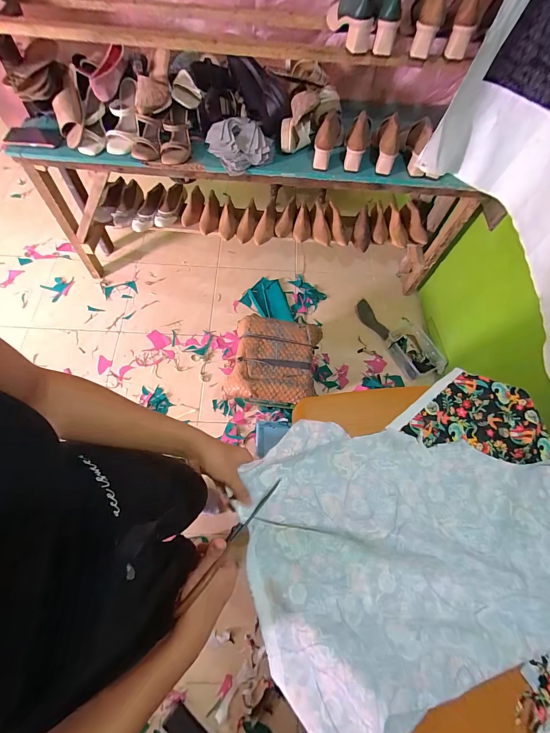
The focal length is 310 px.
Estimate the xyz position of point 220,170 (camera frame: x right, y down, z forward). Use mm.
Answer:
(-173, -626, 987)

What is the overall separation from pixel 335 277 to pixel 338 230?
345 millimetres

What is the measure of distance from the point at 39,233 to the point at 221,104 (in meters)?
1.262

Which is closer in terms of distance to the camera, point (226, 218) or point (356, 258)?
point (226, 218)

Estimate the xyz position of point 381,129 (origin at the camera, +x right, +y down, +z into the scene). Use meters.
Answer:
(0.363, -0.810, 1.059)

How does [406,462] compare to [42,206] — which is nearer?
[406,462]

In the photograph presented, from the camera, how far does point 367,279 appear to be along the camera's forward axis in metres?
1.685

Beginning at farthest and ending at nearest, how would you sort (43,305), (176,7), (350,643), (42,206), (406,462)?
1. (42,206)
2. (43,305)
3. (176,7)
4. (406,462)
5. (350,643)

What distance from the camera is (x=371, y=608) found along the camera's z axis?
1.477ft

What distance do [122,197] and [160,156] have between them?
21.61 inches

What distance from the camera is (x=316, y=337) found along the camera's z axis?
119.8 cm

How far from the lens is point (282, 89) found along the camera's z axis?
1.013m

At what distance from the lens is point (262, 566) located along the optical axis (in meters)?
0.483

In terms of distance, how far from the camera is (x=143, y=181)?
1436mm

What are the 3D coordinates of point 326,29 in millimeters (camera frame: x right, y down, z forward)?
(162, -1071, 984)

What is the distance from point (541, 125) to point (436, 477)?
1.081m

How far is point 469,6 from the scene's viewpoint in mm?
787

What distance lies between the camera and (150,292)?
1.547 m

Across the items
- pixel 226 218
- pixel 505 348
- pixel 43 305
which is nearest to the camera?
pixel 505 348

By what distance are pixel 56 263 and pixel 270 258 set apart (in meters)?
1.089

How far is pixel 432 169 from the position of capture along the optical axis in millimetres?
984

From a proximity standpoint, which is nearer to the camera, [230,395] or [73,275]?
[230,395]

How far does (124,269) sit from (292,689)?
168.8cm
